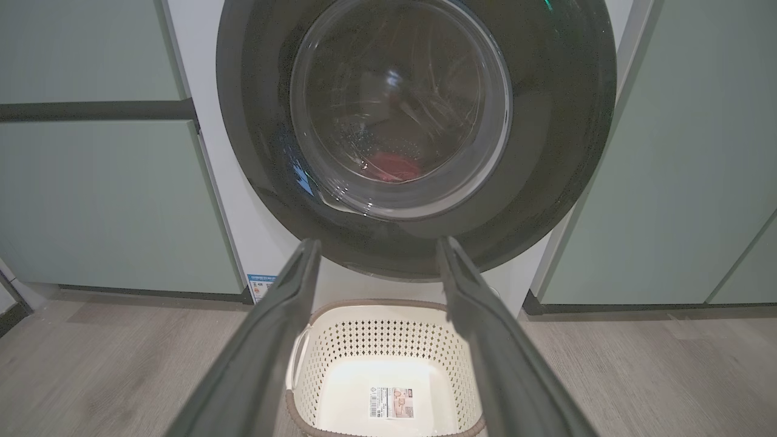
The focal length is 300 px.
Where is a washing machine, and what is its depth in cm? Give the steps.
Pixel: (405, 116)
Endpoints: (206, 157), (599, 157)
Size in pixels = 599 - 206 = 393 px
Real size ≈ 55.8 cm
Distance = focal length · real size / size in pixels = 300 · 55.8 / 393 = 42.6 cm
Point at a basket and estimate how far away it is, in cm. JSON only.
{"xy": [379, 363], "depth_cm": 61.0}
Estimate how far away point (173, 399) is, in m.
0.559
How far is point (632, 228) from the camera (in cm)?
54.3
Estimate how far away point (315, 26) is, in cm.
39.0
